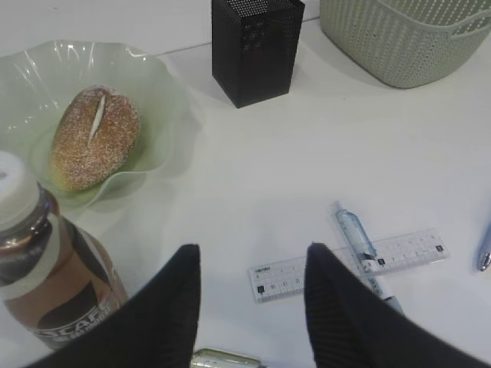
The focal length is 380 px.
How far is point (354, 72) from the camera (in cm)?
49.1
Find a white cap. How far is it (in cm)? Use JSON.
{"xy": [19, 191], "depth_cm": 15.0}
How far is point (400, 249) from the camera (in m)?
0.316
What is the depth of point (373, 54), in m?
0.459
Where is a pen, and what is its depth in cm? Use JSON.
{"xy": [348, 220], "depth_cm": 33.4}
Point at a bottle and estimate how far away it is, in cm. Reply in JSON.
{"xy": [60, 283], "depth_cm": 19.0}
